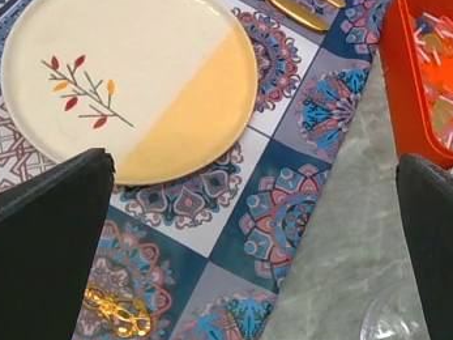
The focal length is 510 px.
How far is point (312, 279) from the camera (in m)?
0.402
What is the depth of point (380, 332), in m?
0.396
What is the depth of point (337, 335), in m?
0.387
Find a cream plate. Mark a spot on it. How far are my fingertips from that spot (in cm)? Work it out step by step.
Where the fingertips would meet: at (253, 165), depth ≈ 14.9 cm
Cream plate: at (125, 60), depth ≈ 43.5 cm
Ahead = object depth - fingertip depth = 43.5 - 14.9 = 28.6 cm
Right of the fingertips ≈ -12.0 cm
Down from the fingertips ≈ -5.4 cm
Distance = √(ahead² + right² + down²) = √(28.6² + (-12.0)² + (-5.4)²) = 31.5 cm
